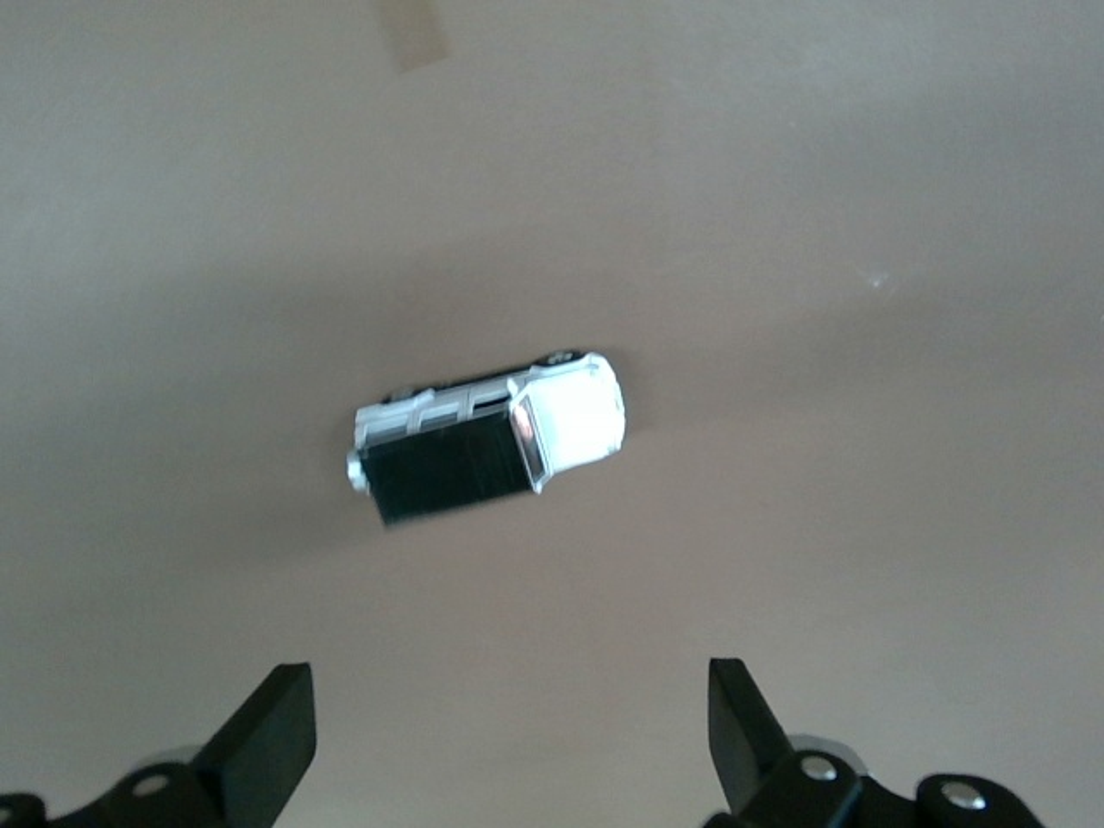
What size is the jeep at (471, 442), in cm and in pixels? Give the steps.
Real size ≈ 13.3 cm
Edge pixels: (348, 474), (623, 403)
Apparent size = sqrt((623 - 348)^2 + (474 - 403)^2) = 284 px
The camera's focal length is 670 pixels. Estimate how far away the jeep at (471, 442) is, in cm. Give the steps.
Distance from the camera = focal length * real size / apparent size = 670 * 13.3 / 284 = 31.4 cm
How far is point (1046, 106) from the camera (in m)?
0.31
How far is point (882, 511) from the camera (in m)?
0.38
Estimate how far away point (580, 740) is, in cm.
42.8
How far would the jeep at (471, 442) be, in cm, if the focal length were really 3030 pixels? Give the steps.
Distance from the camera = focal length * real size / apparent size = 3030 * 13.3 / 284 = 141.9 cm
